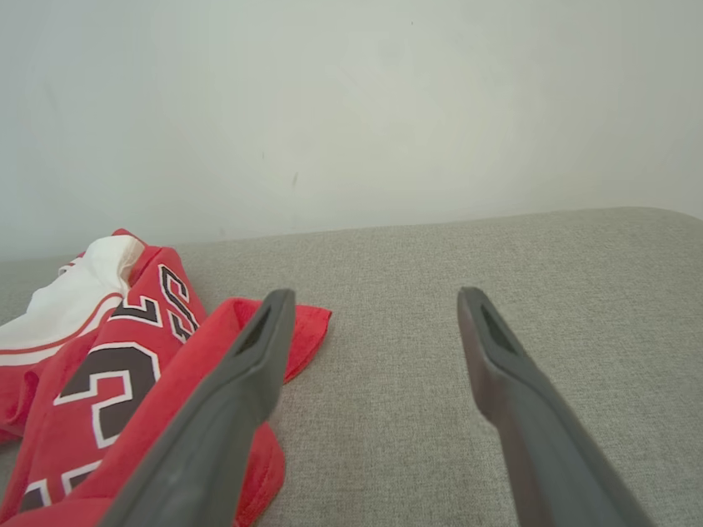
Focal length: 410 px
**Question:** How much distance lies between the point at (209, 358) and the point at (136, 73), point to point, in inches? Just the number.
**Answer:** 15.8

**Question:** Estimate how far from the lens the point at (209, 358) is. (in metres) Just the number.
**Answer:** 0.204

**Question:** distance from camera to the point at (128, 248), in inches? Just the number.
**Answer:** 10.5

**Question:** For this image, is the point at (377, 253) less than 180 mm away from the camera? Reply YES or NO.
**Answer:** NO

